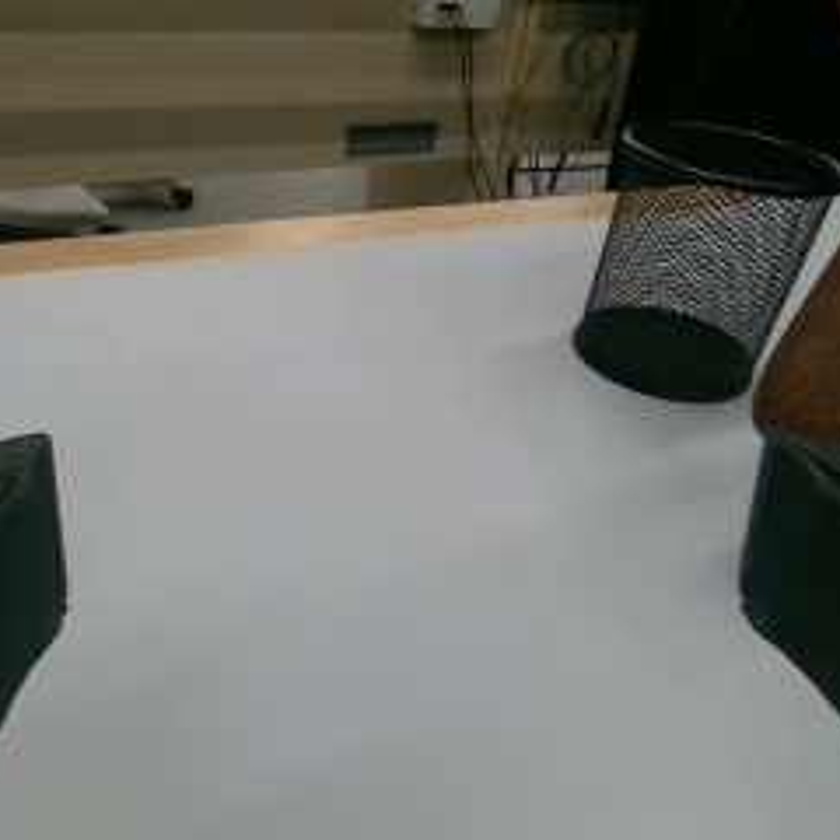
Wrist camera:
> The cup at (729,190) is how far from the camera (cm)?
28.3
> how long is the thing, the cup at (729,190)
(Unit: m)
0.124
